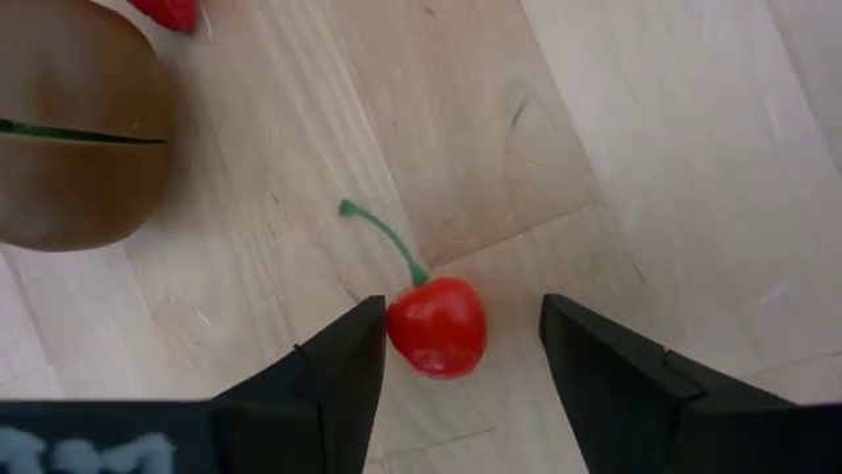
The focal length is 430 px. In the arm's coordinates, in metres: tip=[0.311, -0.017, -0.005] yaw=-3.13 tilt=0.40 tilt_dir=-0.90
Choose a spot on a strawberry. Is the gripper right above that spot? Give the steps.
Strawberry: pixel (176, 20)
Where the gripper would land: (464, 312)
Error right in the image ≈ -0.082 m
Error up in the image ≈ 0.080 m
Image right, in the arm's axes = (cos(yaw), sin(yaw)) = (cos(-3.13), sin(-3.13)) = (-1.000, -0.012)
Image up, in the arm's axes = (-sin(yaw), cos(yaw)) = (0.012, -1.000)
Move = error right × image right + error up × image up = -0.082 × (-1.000, -0.012) + 0.080 × (0.012, -1.000) = (0.083, -0.079) m
Goal = tip + move = (0.311, -0.017) + (0.083, -0.079) = (0.394, -0.096) m
Distance to move = √(0.083² + (-0.079)²) = 0.115 m
Lined up (within 0.02 m)? 0.115 ≥ 0.02, so no
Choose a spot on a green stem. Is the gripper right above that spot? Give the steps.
Green stem: pixel (349, 210)
Where the gripper would land: (464, 312)
Error right in the image ≈ -0.033 m
Error up in the image ≈ 0.026 m
Image right, in the arm's axes = (cos(yaw), sin(yaw)) = (cos(-3.13), sin(-3.13)) = (-1.000, -0.012)
Image up, in the arm's axes = (-sin(yaw), cos(yaw)) = (0.012, -1.000)
Move = error right × image right + error up × image up = -0.033 × (-1.000, -0.012) + 0.026 × (0.012, -1.000) = (0.033, -0.026) m
Goal = tip + move = (0.311, -0.017) + (0.033, -0.026) = (0.344, -0.043) m
Distance to move = √(0.033² + (-0.026)²) = 0.042 m
Lined up (within 0.02 m)? 0.042 ≥ 0.02, so no
